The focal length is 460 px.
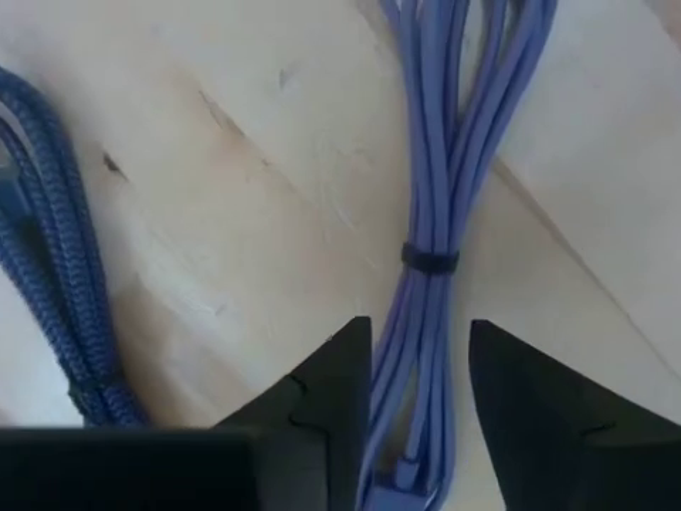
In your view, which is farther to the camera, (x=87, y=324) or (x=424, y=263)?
(x=87, y=324)

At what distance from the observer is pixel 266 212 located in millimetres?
121

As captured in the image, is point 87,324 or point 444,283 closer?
point 444,283

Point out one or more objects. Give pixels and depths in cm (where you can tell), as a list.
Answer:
- braided blue cable (29, 243)
- table (605, 213): 10.2 cm

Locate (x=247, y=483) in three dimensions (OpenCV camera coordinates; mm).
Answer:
(-7, 18, 37)

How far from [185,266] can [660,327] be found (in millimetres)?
125

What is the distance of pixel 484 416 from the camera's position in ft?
0.300

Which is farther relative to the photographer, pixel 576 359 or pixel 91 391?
pixel 91 391

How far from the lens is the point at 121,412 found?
141mm

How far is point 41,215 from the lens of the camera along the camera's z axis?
0.414ft

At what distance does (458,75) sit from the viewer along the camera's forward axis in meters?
0.097

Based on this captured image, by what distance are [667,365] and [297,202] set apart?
102 millimetres

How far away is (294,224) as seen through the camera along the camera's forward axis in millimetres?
120

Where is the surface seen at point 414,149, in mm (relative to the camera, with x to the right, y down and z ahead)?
(16, -23, 100)

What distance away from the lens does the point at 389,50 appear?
10.3cm

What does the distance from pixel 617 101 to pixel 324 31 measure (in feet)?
0.218

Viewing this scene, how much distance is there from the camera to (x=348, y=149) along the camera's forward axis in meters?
0.112

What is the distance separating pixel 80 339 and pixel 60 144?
2.09 inches
